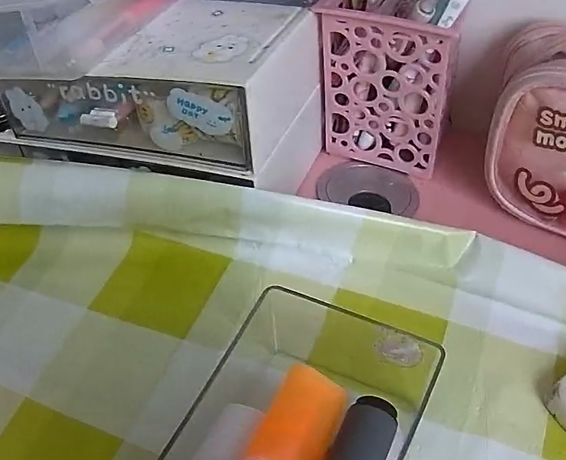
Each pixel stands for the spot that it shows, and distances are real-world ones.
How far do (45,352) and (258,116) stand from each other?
14.6 cm

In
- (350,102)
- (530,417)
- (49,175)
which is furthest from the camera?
(350,102)

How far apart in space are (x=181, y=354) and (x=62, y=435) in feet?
0.21

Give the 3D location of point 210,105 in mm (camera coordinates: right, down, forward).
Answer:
(-29, -53, 237)

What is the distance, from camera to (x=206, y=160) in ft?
0.85

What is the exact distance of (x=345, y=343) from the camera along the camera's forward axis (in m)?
0.25

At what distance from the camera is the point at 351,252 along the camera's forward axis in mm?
276

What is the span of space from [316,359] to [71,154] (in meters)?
0.17

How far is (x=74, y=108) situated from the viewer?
264mm

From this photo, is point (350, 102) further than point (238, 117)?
Yes

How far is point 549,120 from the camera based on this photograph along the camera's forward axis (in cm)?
24.9

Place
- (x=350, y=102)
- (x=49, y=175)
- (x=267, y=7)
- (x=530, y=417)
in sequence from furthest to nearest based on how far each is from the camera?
(x=350, y=102)
(x=267, y=7)
(x=49, y=175)
(x=530, y=417)

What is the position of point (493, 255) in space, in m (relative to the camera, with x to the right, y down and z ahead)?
(0.102, 0.008, 0.263)

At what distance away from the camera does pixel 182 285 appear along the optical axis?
0.899 feet

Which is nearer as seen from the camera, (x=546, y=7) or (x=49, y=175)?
(x=49, y=175)

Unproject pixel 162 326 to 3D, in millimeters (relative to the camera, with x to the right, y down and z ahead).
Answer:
(-55, 44, 256)

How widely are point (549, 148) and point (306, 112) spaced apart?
0.420ft

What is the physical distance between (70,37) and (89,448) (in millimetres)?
181

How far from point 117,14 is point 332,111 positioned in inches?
5.12

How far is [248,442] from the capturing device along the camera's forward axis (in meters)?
0.17

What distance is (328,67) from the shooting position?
12.03 inches

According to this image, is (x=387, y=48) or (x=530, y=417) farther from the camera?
(x=387, y=48)

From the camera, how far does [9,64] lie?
24.3 centimetres
